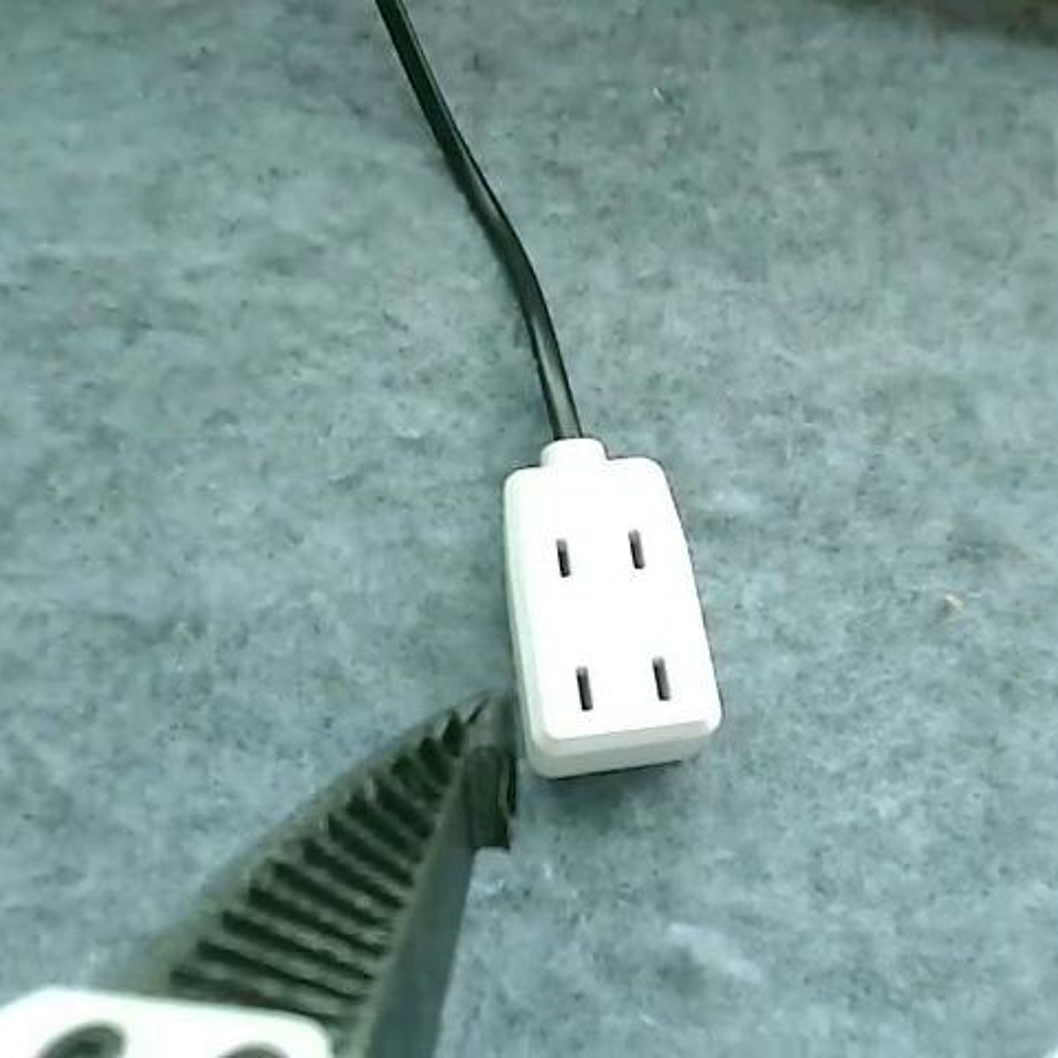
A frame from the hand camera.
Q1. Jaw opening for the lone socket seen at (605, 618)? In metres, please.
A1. Approx. 0.030 m.

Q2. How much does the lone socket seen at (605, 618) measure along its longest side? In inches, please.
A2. Approx. 2.2 in.

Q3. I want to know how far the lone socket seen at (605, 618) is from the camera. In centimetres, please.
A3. Approx. 15.6 cm.

